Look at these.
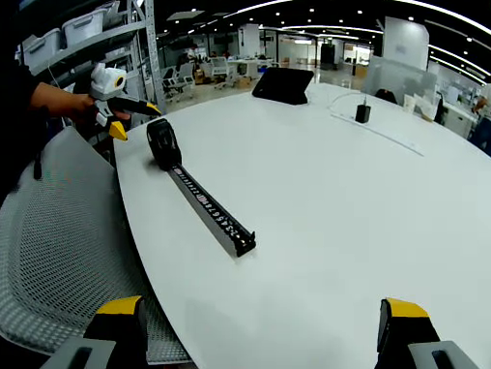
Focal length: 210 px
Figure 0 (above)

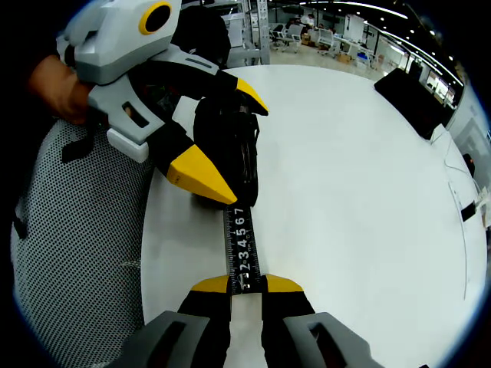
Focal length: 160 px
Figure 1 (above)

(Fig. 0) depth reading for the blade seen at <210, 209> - 25.4 cm
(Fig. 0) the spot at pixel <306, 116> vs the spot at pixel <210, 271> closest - the spot at pixel <210, 271>
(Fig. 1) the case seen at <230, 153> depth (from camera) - 11.5 cm
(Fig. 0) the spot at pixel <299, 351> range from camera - 12.1 cm
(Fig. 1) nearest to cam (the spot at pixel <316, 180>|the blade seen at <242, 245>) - the blade seen at <242, 245>
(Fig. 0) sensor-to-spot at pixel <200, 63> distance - 413.1 cm
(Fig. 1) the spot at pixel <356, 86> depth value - 28.5 cm
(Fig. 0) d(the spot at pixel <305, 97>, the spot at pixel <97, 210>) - 66.3 cm
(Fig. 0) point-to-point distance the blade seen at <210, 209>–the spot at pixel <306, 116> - 40.6 cm
